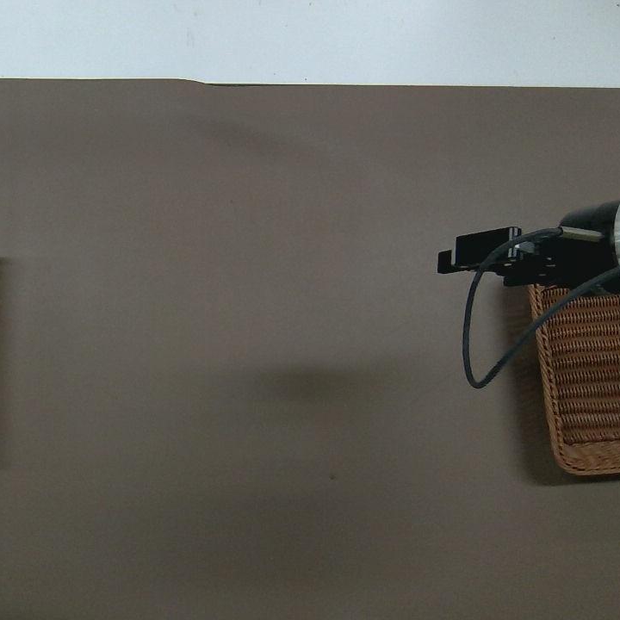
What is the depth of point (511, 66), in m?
0.941
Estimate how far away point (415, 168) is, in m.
0.919
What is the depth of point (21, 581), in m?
0.821
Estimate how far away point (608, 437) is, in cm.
84.9
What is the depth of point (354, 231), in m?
0.899
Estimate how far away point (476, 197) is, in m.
0.906
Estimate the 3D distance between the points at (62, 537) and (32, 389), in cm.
21.3
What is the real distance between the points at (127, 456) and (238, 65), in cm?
62.7
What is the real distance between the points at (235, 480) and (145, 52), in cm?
67.8
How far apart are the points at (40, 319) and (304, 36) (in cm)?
60.7
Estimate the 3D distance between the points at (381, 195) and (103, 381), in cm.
50.4
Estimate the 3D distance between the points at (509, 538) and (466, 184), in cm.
52.6
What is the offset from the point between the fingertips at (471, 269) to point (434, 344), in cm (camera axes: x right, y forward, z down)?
5.4, 27.1, 9.3
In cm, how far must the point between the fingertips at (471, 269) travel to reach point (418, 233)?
30.1
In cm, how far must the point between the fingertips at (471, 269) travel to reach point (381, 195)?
32.7
